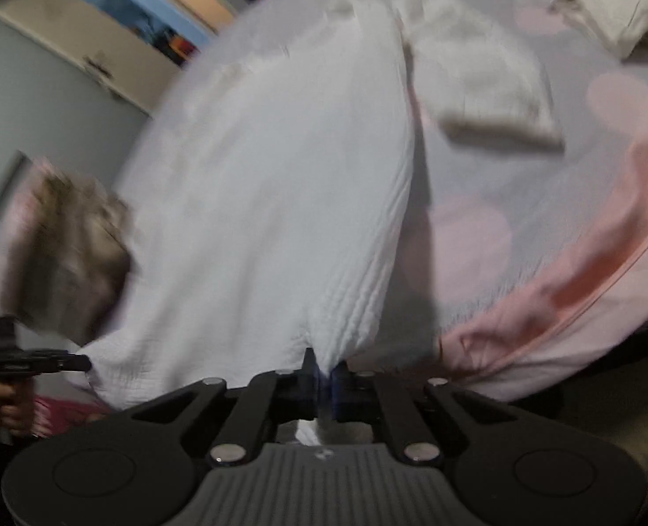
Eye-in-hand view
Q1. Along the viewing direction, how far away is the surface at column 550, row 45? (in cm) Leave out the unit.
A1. 18.3

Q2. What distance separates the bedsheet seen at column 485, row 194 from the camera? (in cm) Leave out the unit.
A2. 17.9

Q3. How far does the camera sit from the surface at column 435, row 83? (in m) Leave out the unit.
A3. 0.235

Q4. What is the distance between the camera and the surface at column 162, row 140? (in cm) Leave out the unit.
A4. 74.8

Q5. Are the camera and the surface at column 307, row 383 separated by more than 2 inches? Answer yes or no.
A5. yes

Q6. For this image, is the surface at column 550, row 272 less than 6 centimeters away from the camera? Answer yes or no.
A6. no

